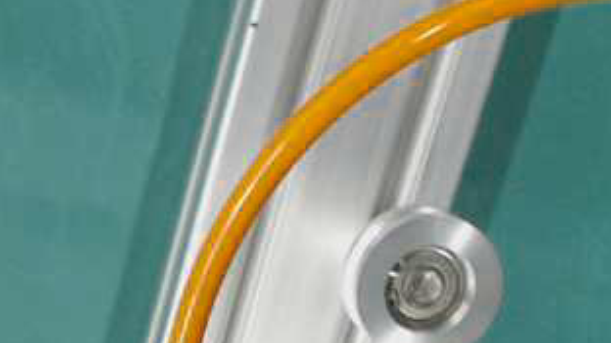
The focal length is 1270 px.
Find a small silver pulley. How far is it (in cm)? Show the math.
Pixel: (422, 289)
Endpoints: (343, 285), (502, 285)
Span in pixels = 502 - 343 = 159 px
True span ≈ 3.3 cm
Distance from the camera = focal length * true span / span in pixels = 1270 * 3.3 / 159 = 26.4 cm
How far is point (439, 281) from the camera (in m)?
0.268
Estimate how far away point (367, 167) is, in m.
0.297
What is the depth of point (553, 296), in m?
0.341
